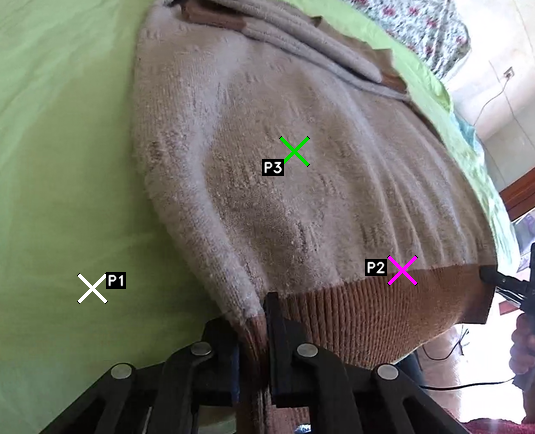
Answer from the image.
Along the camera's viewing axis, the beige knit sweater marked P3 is 0.180m out.
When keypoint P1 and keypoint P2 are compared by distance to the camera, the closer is keypoint P1.
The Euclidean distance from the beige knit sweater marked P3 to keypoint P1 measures 0.150m.
